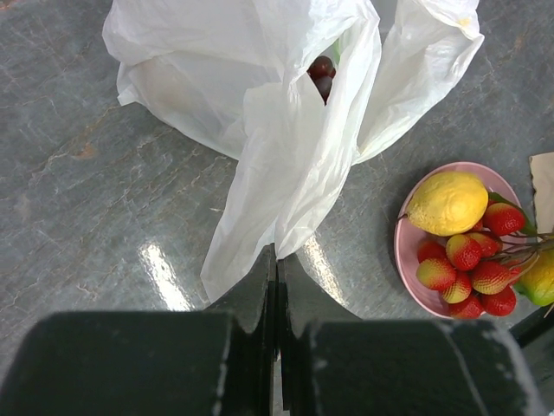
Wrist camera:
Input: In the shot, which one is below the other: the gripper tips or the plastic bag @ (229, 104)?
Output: The gripper tips.
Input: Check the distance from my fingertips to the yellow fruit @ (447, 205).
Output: 28.1 cm.
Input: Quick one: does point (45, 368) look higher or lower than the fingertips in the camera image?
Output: Lower.
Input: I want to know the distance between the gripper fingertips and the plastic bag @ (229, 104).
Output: 21.1 cm.
